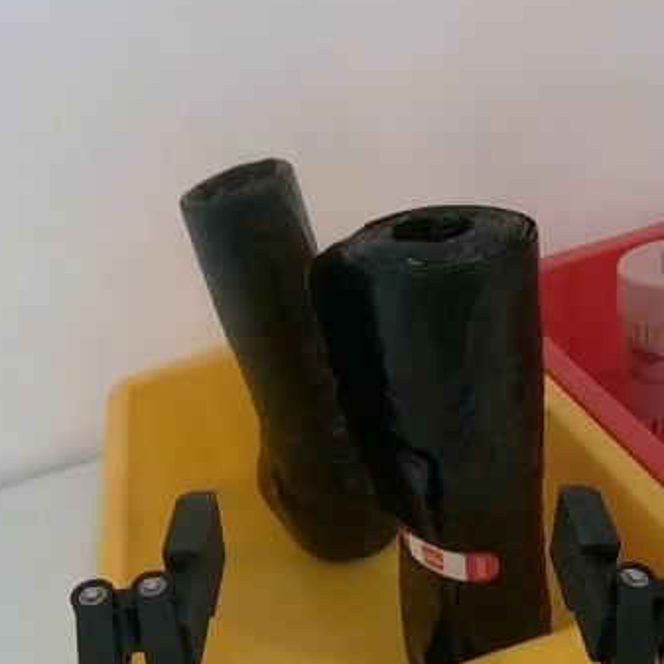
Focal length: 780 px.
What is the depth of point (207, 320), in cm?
41.4
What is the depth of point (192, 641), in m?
0.15
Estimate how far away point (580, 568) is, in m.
0.16
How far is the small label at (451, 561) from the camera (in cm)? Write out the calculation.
Actual size: about 2.7 cm
Opposite edges: (408, 550), (497, 574)
Apparent size = sqrt((497 - 408)^2 + (574 - 550)^2) = 92 px
Depth = focal length * actual size / apparent size = 780 * 2.7 / 92 = 22.9 cm
